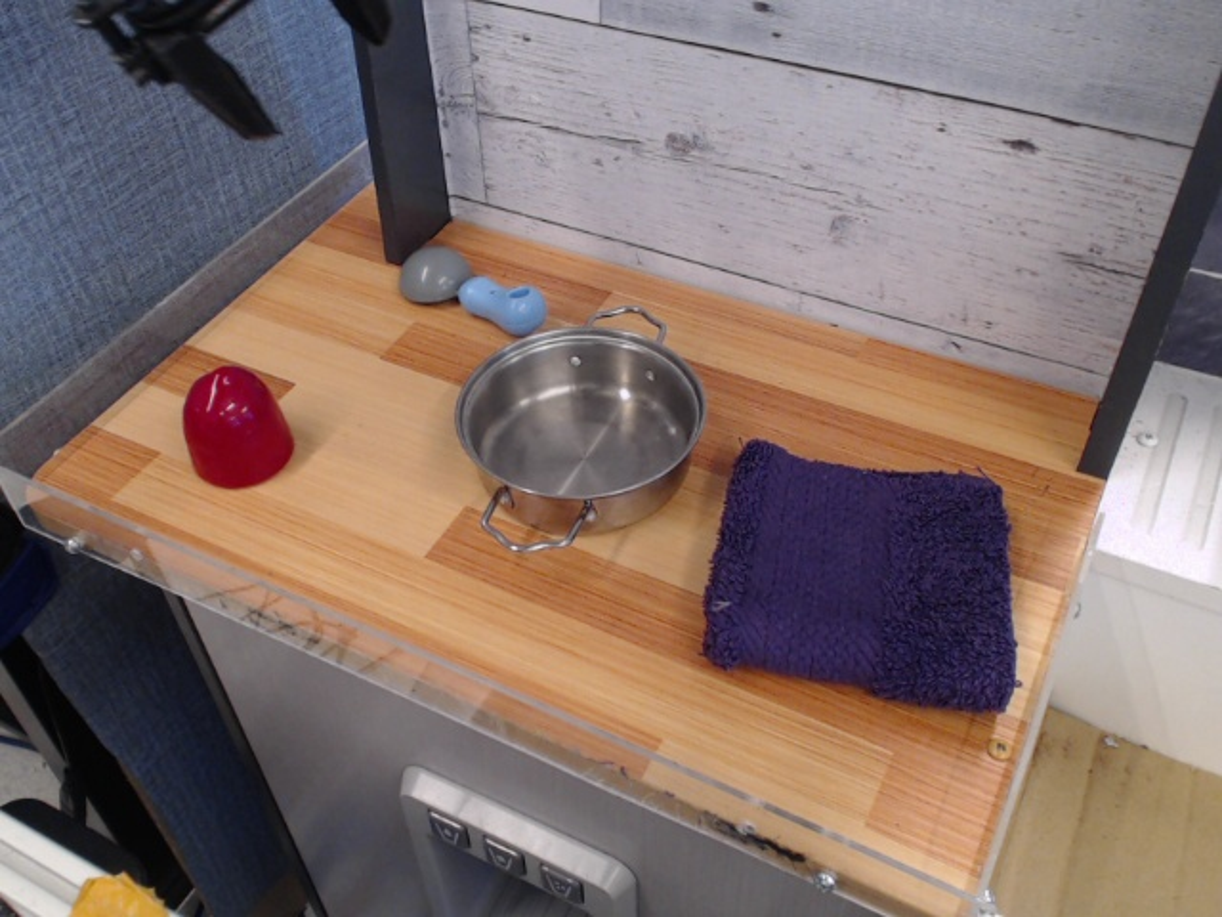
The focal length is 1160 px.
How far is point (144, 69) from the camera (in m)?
0.36
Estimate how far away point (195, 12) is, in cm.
35.9
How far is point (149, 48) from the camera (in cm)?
35.7
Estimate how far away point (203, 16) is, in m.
0.36
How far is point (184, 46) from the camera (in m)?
0.35
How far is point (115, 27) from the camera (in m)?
0.35
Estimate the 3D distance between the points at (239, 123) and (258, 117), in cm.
0.7
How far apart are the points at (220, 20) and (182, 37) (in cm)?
1.9
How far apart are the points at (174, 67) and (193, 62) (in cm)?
0.6
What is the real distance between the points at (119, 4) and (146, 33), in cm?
1.3
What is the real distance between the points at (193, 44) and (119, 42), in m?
0.02
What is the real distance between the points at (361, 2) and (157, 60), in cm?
7.2
